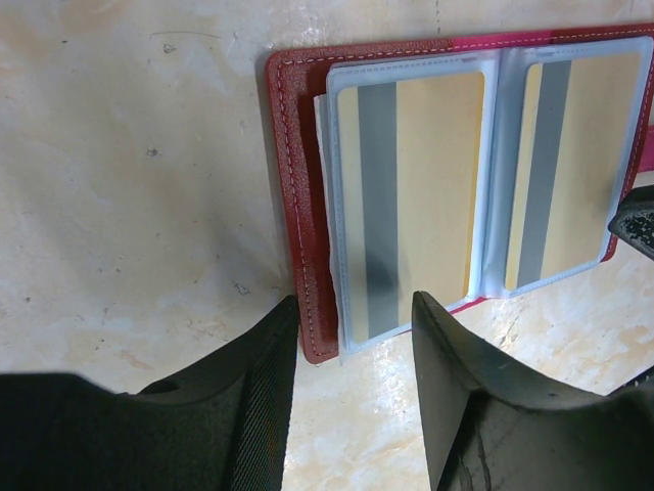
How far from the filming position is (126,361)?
0.140 metres

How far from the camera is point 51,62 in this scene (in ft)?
0.341

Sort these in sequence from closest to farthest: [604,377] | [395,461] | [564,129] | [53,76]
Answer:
[53,76], [564,129], [395,461], [604,377]

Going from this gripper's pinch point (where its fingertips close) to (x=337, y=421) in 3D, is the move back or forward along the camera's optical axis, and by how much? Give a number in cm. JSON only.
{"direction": "forward", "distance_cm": 3.8}

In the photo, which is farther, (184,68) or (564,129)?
(564,129)

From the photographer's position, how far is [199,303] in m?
0.141

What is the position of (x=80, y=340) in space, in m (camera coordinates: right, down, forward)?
(-0.071, 0.027, 0.132)

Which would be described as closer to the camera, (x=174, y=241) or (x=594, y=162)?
(x=174, y=241)

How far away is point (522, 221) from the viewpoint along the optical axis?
6.45 inches

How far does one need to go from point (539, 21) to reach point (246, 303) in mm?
138

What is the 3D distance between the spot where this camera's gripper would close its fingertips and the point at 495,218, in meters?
0.061

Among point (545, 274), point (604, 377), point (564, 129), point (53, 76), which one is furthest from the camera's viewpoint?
point (604, 377)

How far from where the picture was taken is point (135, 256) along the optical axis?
0.421ft

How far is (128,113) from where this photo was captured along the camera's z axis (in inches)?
4.47

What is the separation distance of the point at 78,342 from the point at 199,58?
0.087 m

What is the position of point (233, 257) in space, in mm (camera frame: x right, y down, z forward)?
(-29, 4, 139)

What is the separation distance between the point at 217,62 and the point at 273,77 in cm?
1.5

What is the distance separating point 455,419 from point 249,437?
38 millimetres

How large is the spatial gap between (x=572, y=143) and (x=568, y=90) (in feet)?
0.068

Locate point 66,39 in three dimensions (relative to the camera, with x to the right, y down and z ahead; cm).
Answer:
(-5.9, -4.7, 10.3)

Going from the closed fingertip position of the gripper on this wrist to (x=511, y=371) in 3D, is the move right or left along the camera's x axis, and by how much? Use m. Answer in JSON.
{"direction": "right", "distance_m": 0.025}

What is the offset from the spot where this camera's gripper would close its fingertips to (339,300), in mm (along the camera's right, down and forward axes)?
(-6, -1, -2)

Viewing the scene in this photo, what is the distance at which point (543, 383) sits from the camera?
2.96 inches

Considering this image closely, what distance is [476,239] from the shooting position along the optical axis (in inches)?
6.40

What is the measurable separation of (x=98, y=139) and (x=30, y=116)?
0.57 inches

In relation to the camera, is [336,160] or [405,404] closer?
[336,160]

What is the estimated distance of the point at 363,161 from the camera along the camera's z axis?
5.06 inches
